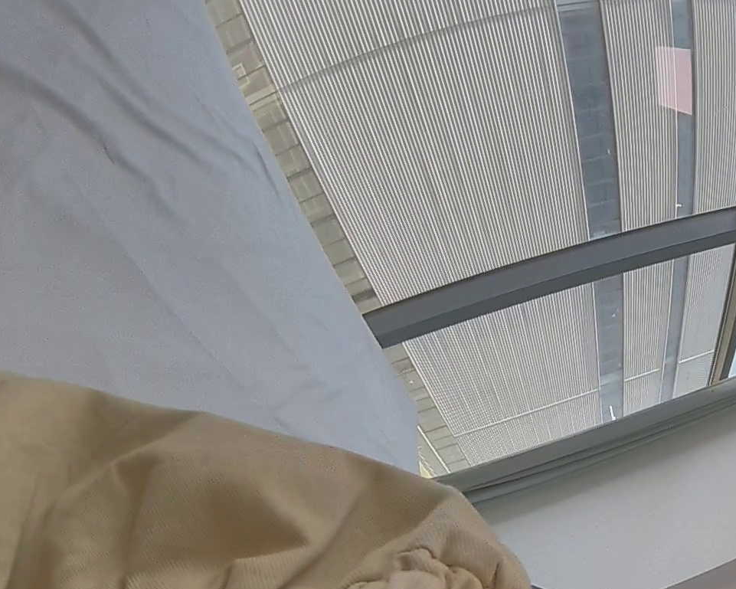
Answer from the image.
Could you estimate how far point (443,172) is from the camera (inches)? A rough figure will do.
50

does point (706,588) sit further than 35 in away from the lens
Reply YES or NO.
YES.

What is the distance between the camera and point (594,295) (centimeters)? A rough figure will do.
137

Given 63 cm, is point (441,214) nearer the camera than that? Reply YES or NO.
NO.

